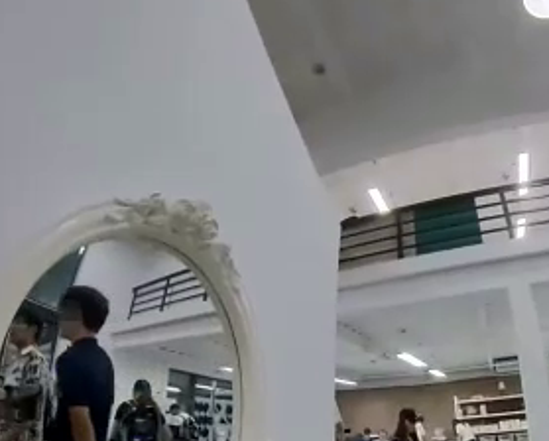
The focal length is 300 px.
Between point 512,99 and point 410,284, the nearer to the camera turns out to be point 410,284.
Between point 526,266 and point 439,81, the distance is 2.83 meters.
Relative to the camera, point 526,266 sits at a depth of 1.98 meters.
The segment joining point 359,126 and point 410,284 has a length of 2.75 meters.
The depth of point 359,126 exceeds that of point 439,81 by 0.90 meters.
